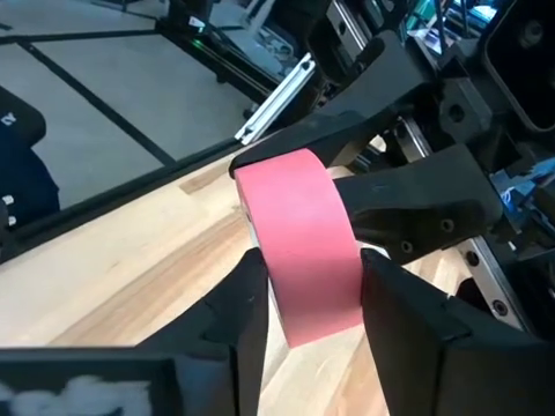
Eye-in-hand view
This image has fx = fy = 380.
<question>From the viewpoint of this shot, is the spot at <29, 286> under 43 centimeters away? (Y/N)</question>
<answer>Y.</answer>
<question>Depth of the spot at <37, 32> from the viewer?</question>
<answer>210.3 centimeters.</answer>
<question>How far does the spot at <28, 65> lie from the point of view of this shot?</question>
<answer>183.6 centimeters.</answer>
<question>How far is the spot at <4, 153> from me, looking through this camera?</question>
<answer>59.6 centimeters.</answer>
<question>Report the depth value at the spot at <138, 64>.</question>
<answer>229.4 centimeters.</answer>
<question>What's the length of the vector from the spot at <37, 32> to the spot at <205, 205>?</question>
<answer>235.8 centimeters.</answer>
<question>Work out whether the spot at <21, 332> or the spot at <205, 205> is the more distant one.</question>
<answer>The spot at <205, 205>.</answer>
